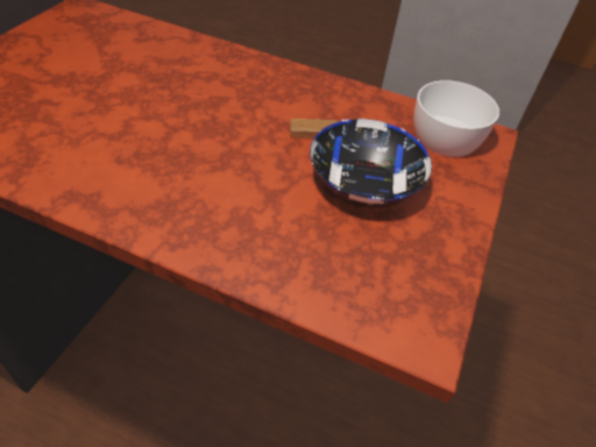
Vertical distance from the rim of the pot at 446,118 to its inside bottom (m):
0.060 meters
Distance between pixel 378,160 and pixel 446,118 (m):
0.176 meters
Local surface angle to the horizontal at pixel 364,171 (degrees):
0°
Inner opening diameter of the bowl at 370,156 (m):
0.167 meters
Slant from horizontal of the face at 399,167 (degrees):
38°
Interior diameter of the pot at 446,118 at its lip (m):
0.120 meters
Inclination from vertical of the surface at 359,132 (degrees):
38°
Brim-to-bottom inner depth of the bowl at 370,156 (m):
0.045 meters
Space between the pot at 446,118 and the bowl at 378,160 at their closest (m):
0.039 meters
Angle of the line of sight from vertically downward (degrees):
42°
